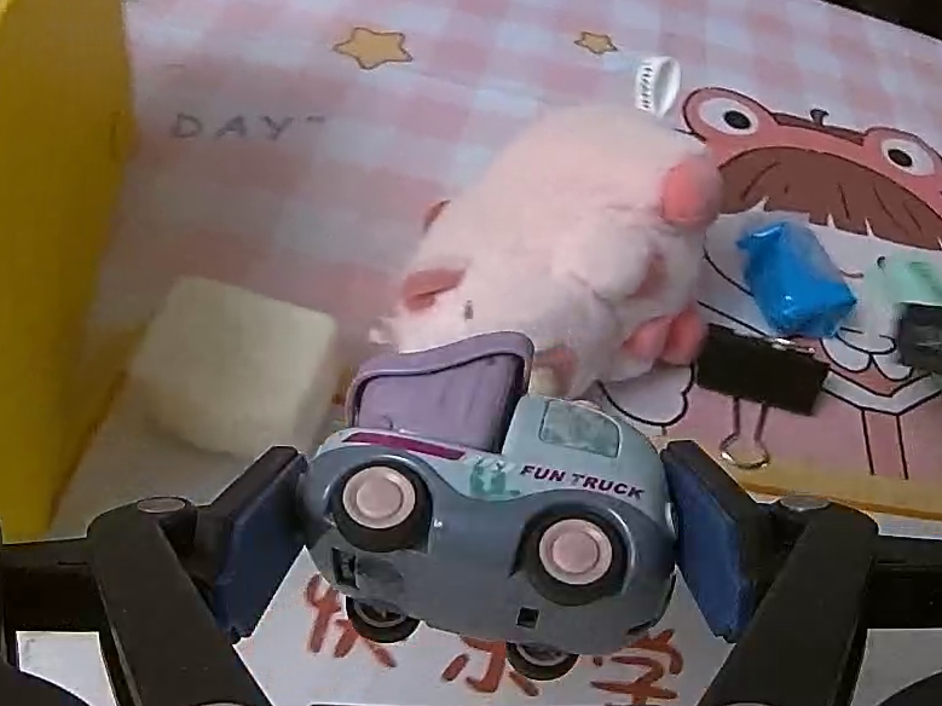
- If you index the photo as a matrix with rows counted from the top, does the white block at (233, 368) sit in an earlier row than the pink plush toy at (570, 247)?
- No.
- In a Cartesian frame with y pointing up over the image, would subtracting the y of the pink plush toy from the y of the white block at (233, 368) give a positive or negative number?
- Negative.
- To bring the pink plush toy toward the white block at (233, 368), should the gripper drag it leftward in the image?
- Yes.
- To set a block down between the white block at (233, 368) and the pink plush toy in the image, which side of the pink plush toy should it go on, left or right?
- Left.
